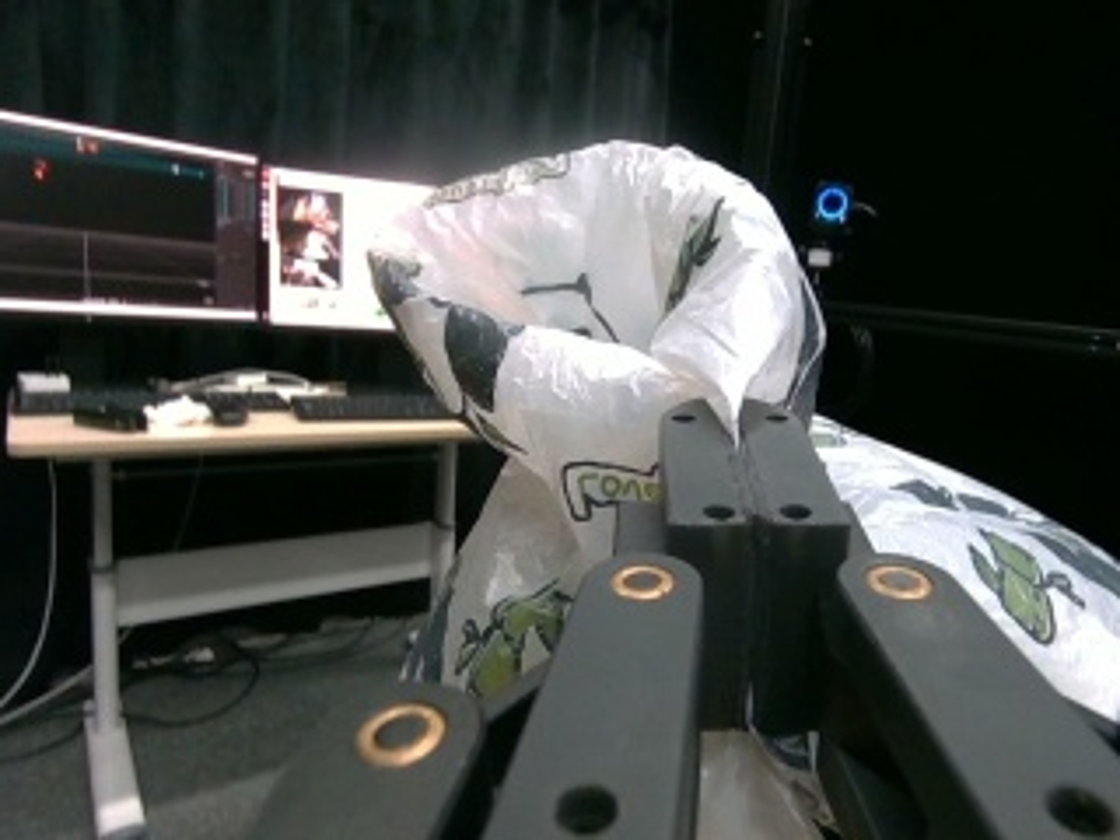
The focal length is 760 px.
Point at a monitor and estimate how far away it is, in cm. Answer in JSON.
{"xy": [71, 218], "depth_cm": 138.5}
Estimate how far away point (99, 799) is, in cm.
134.4
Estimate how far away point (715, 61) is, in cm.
147.1
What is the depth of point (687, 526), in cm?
8.1
